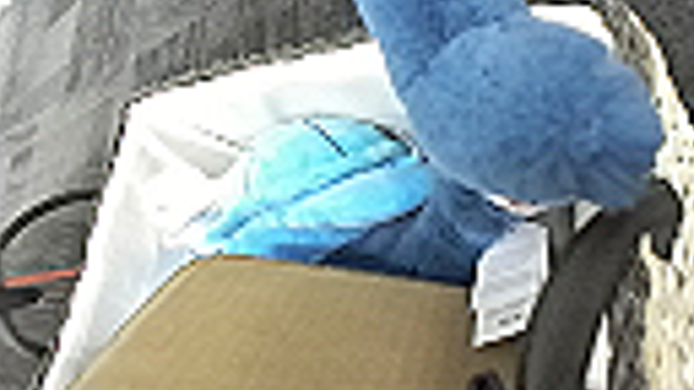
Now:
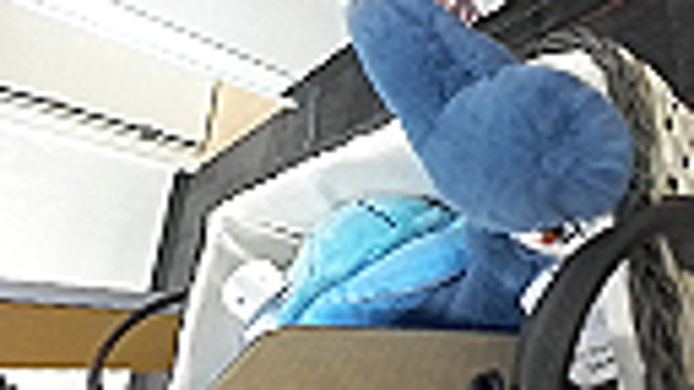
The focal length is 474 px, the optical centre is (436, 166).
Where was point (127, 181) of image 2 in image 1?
out of view
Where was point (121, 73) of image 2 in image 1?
out of view
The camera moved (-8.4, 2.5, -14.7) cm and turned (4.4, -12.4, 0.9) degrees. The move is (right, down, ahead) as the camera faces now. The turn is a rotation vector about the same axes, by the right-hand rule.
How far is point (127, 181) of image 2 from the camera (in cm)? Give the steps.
In image 1: out of view, so can't triangulate
Depth ≈ 285.4 cm
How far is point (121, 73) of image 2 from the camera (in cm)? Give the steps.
In image 1: out of view, so can't triangulate
Depth ≈ 289.4 cm
